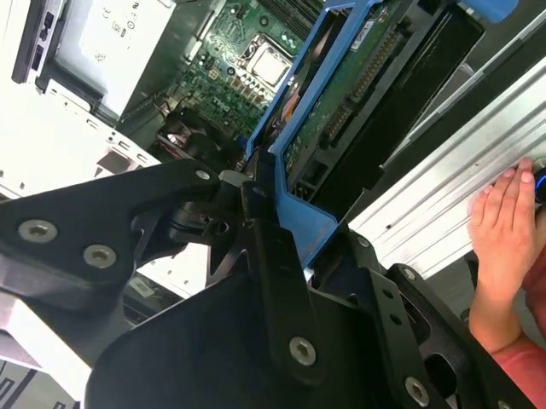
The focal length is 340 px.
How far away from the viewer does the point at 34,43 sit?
0.311 m

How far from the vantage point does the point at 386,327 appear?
3.27 inches

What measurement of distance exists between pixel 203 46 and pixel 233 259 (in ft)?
1.347

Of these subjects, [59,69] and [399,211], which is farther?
[399,211]

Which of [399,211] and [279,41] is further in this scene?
[399,211]

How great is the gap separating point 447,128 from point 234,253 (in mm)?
270

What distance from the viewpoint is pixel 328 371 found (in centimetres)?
6.4

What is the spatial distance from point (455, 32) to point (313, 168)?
0.064 metres

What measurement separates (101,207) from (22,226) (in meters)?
0.017

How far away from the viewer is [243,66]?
1.453 feet

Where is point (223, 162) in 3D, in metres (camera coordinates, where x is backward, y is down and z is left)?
(-0.406, -0.048, 0.057)

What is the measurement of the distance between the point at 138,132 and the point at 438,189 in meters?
0.439

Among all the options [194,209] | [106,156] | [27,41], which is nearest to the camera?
[194,209]

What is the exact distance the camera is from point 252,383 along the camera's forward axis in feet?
0.205

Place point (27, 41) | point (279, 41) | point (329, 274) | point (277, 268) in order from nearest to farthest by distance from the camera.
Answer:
point (277, 268), point (329, 274), point (27, 41), point (279, 41)

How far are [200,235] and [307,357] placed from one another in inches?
2.28

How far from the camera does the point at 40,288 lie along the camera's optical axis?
0.064 metres

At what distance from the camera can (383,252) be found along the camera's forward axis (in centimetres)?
60.5

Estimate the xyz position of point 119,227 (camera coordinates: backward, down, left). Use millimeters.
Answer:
(-78, 6, 35)

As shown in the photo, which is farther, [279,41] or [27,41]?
[279,41]

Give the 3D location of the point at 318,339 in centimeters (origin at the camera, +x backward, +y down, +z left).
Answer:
(-7.0, 2.9, -1.0)

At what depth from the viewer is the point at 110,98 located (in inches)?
13.48

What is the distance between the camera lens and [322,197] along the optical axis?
135mm
